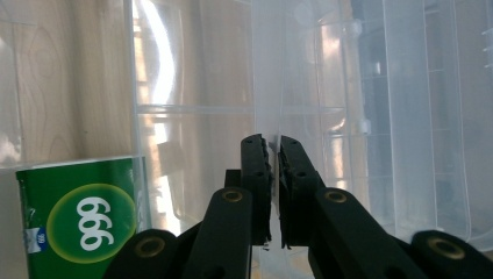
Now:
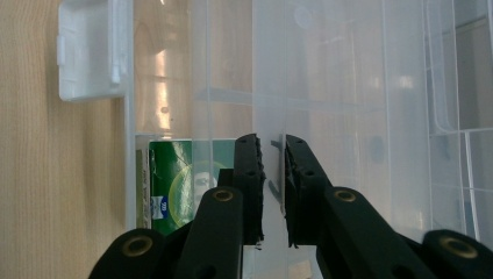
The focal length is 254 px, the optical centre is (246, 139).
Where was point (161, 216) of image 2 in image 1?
[37, 249]
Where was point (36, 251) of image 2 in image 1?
out of view
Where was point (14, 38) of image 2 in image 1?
out of view
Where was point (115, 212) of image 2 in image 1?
hidden
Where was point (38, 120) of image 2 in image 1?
out of view
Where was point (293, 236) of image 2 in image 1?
on the gripper
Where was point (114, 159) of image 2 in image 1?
hidden
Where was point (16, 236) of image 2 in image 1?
out of view
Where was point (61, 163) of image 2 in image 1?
out of view
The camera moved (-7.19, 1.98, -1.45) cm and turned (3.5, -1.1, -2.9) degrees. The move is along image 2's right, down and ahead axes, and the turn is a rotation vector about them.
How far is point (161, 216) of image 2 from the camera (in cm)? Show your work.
Match in image 1: (37, 249)
Lens distortion: small
With the camera's turn undone = (37, 249) rotated by (-3.5, 1.1, 2.9) degrees = (34, 255)
Shift in x = 34 - 161 = -127 px
Pixels from centre = 34 - 246 = -212 px
Depth = (focal length * move right - pixels from centre * move ahead) / shift = (254 * (-7.19) - (-212) * (-1.45)) / (-127) = (-1826.26 - 307.4) / (-127) = -2133.66 / (-127) = 16.8 cm
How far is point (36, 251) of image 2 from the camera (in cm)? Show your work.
Match in image 1: out of view, so can't triangulate
Depth by eye: about 19.5 cm
